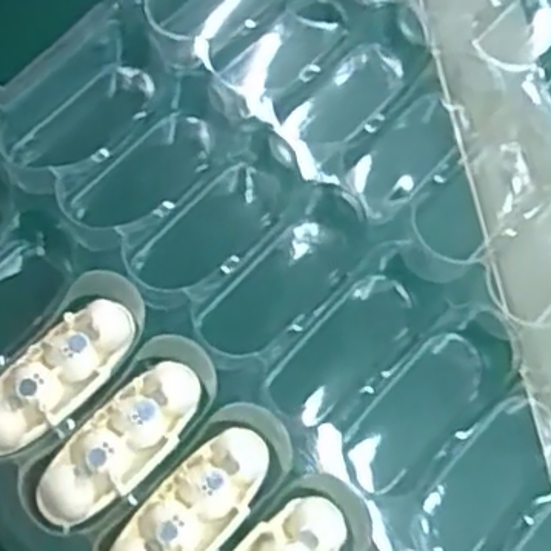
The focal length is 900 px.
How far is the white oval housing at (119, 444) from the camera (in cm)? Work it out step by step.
Edges: (46, 519), (194, 371)
Actual size ≈ 6.7 cm
Apparent size = sqrt((194 - 46)^2 + (519 - 371)^2) = 209 px
Distance from the camera = focal length * actual size / apparent size = 900 * 6.7 / 209 = 28.9 cm
